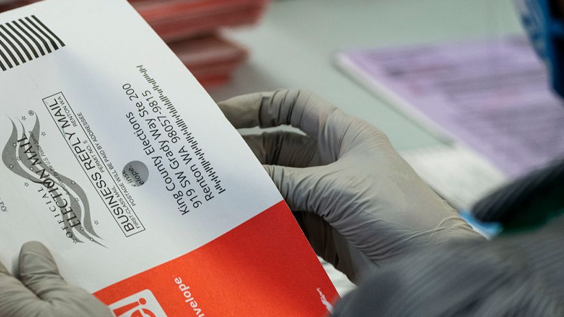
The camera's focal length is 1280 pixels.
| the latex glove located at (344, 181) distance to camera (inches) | 27 |
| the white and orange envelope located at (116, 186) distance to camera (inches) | 26 |
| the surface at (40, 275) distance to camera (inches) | 24 |
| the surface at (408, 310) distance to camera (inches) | 19 |
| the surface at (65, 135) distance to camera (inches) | 26 |
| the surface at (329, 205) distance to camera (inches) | 27 |
